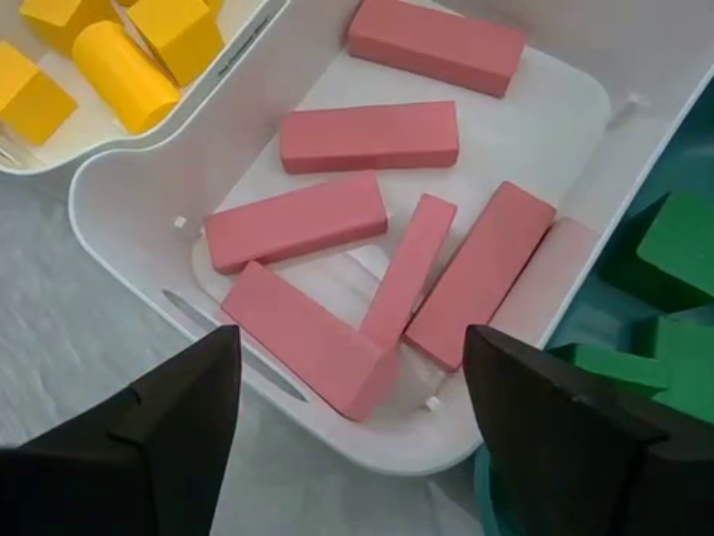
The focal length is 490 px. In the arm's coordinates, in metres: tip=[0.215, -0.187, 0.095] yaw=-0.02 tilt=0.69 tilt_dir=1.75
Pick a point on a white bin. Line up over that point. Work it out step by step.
White bin: at (271, 142)
Where the gripper would land: (362, 382)
Error right in the image ≈ -0.040 m
Error up in the image ≈ 0.113 m
Image right, in the arm's axes = (cos(yaw), sin(yaw)) = (cos(-0.02), sin(-0.02)) = (1.000, -0.020)
Image up, in the arm's axes = (-sin(yaw), cos(yaw)) = (0.020, 1.000)
Move = error right * image right + error up * image up = -0.040 * (1.000, -0.020) + 0.113 * (0.020, 1.000) = (-0.038, 0.114) m
Goal = tip + move = (0.215, -0.187) + (-0.038, 0.114) = (0.177, -0.073) m
Length of the move = sqrt((-0.038)^2 + 0.114^2) = 0.120 m
Lined up before moving (within 0.02 m)? 0.120 >= 0.02, so no
